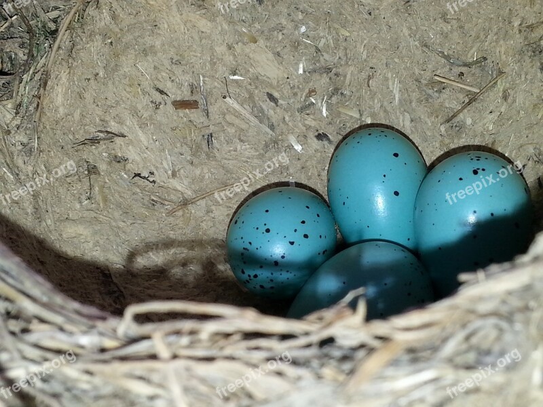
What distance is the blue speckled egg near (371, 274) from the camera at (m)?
The blue speckled egg near (371, 274) lies at roughly 0.139 m from the camera.

